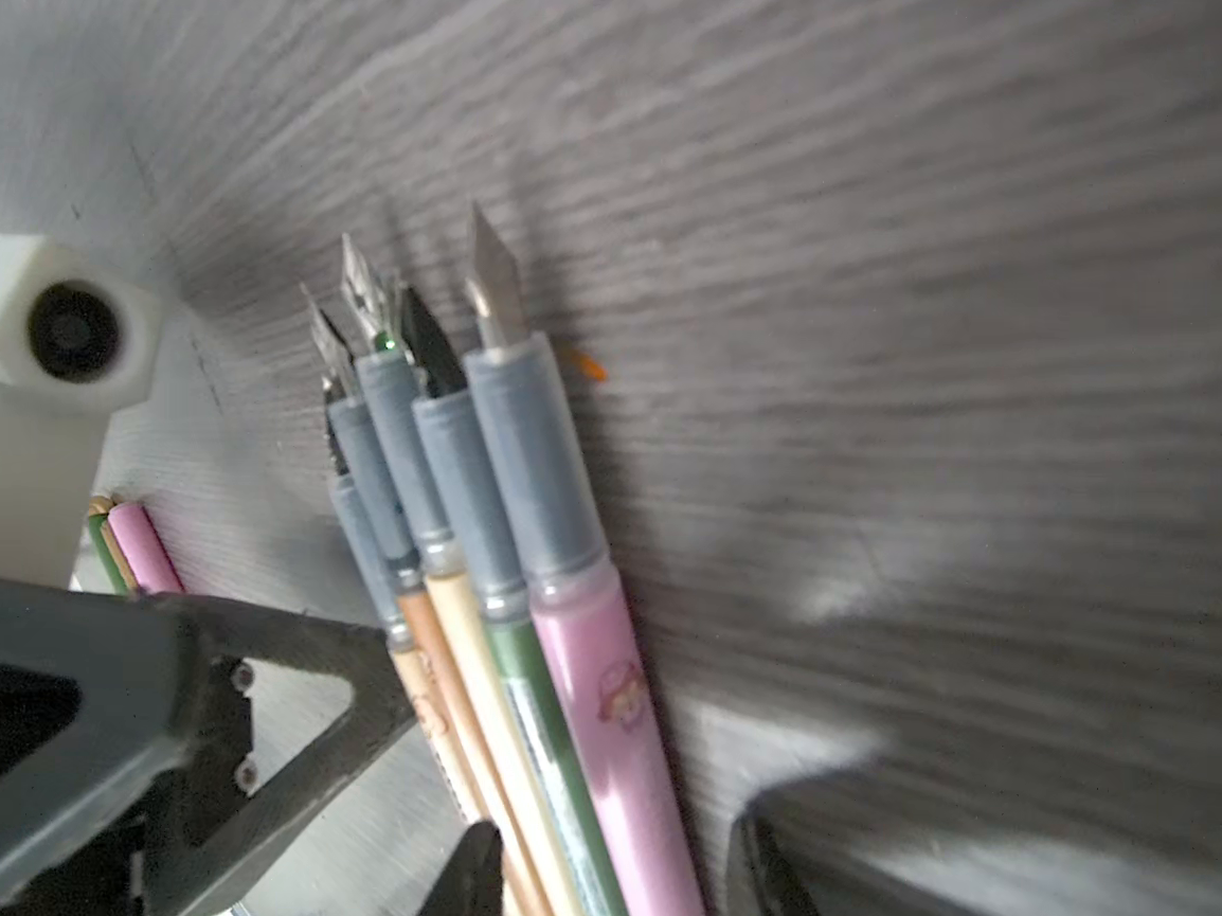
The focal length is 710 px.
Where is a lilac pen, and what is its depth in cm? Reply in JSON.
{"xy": [513, 374], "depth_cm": 7.9}
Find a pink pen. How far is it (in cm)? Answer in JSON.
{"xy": [131, 528], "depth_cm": 29.6}
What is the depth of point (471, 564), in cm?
9.3
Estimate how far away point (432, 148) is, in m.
0.087
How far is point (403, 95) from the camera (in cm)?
8.7
